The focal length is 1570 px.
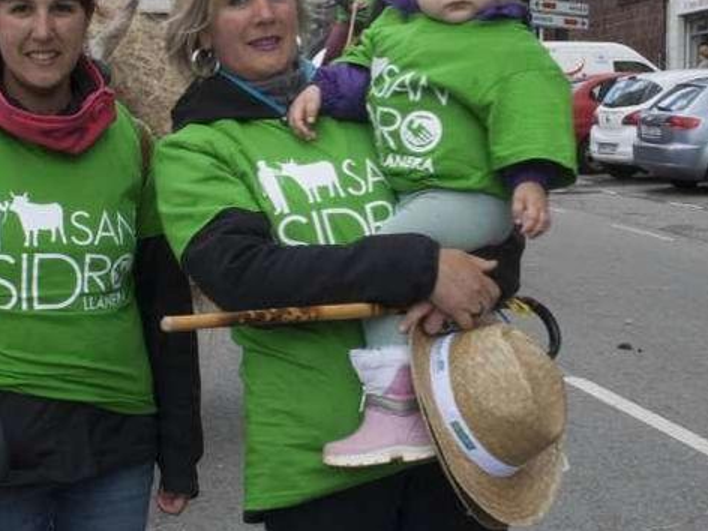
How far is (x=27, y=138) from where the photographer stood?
2.84 m

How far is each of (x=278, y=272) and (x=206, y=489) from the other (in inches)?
154

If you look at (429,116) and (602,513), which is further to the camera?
(602,513)

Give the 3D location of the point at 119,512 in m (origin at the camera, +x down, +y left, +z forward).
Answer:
(0.47, 0.45, 3.02)

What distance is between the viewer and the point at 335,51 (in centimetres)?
617

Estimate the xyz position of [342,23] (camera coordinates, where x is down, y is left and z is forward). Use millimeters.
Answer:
(-994, 46, 6412)

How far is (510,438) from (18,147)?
108 centimetres

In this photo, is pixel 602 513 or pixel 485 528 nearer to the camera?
pixel 485 528

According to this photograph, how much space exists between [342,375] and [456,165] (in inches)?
15.7

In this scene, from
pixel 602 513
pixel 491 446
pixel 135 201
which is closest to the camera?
pixel 491 446

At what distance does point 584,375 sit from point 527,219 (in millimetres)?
6009

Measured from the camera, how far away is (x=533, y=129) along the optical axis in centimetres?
257

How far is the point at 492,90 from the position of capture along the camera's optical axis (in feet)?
8.55

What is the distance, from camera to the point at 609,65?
28.1 m

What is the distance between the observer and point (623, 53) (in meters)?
28.7

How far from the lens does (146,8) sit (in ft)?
24.1

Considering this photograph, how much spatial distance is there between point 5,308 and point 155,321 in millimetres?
322

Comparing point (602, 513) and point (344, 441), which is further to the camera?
point (602, 513)

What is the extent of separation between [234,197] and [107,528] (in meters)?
0.79

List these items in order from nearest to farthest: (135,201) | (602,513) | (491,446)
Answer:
(491,446) < (135,201) < (602,513)

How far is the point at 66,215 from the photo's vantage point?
2888mm

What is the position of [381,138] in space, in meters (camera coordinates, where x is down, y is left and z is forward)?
(-0.22, -0.05, 2.68)

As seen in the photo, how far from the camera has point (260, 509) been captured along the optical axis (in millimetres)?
2654
